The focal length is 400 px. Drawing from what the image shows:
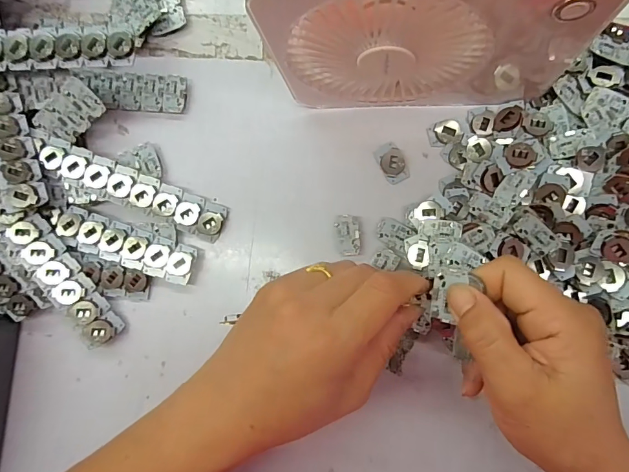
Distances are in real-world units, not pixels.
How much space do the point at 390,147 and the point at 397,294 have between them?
0.137 meters

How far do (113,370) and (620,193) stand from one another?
0.388 meters

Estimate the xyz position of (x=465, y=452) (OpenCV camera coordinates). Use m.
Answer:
(0.108, 0.154, 0.274)

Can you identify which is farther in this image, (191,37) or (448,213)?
(191,37)

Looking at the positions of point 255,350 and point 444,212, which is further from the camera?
point 444,212

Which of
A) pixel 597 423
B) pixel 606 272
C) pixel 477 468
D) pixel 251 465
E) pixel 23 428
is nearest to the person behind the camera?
pixel 597 423

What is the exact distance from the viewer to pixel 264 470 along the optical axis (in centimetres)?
30.0

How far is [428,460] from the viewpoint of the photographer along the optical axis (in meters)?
0.281

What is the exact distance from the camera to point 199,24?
0.331 meters

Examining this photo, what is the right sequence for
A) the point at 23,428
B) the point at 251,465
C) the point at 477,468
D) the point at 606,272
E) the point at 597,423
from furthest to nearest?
the point at 23,428 → the point at 251,465 → the point at 477,468 → the point at 606,272 → the point at 597,423

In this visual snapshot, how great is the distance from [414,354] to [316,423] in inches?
4.31

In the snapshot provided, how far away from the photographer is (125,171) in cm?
31.7

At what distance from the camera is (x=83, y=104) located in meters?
0.311

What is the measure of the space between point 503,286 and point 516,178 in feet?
0.350

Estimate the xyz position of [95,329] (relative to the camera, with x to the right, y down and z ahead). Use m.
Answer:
(-0.163, 0.070, 0.315)

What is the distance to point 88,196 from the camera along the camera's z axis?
0.323 meters

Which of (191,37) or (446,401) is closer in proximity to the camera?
(446,401)

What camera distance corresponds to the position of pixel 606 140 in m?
0.254

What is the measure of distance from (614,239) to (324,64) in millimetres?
217

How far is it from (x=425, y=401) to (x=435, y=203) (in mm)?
144

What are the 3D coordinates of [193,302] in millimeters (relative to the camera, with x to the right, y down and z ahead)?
(-92, 51, 317)

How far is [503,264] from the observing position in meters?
0.197

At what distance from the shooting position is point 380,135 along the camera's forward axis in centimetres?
29.8
